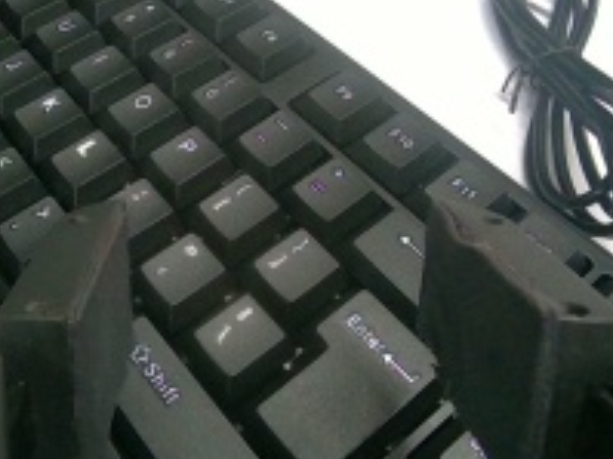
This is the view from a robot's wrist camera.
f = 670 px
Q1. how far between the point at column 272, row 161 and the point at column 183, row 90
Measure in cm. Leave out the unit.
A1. 3.4

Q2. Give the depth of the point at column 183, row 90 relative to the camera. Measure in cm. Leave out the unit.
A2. 16.8

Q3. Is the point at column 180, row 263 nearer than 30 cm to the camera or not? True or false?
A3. true

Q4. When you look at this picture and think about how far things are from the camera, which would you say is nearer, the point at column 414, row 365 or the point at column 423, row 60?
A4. point at column 414, row 365

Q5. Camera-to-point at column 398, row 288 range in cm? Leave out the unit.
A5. 13.8

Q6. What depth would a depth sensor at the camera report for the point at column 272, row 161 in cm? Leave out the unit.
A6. 15.3

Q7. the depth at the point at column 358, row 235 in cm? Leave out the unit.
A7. 14.4

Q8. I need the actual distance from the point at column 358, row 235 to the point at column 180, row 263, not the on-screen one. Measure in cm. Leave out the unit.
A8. 3.8

